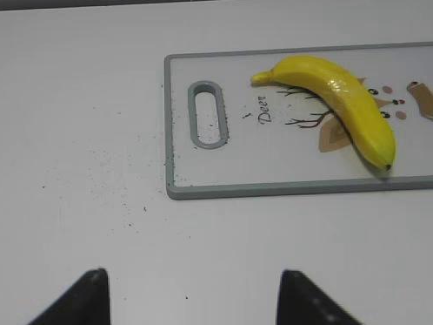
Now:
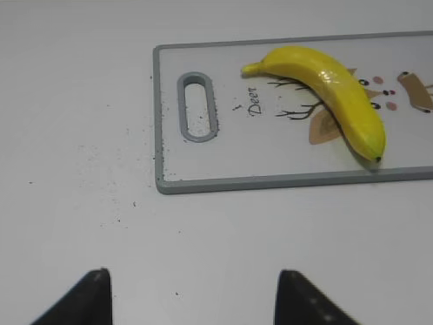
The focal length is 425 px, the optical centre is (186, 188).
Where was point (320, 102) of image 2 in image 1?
[329, 111]
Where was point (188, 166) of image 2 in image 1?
[198, 173]
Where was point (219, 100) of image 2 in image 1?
[229, 108]
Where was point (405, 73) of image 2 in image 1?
[414, 83]
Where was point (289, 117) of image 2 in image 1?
[298, 125]
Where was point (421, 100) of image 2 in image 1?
[430, 110]
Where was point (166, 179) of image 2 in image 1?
[177, 184]
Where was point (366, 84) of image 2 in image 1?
[375, 93]
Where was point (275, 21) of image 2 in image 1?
[284, 32]
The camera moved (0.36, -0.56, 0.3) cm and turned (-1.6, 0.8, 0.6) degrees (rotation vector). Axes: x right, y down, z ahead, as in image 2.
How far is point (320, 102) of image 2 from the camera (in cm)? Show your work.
Same point in image 1: (329, 111)
Lens distortion: small
Without the rotation = (329, 111) rotated by (1.6, -0.8, -0.6) degrees = (322, 98)
Disparity in y = 98 - 102 = -4 px, too small to triangulate
Estimated depth ≈ 45.9 cm
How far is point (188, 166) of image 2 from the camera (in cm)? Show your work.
Same point in image 1: (198, 173)
Lens distortion: small
Without the rotation = (198, 173) rotated by (1.6, -0.8, -0.6) degrees = (192, 161)
Disparity in y = 161 - 166 = -5 px, too small to triangulate
Estimated depth ≈ 41.4 cm
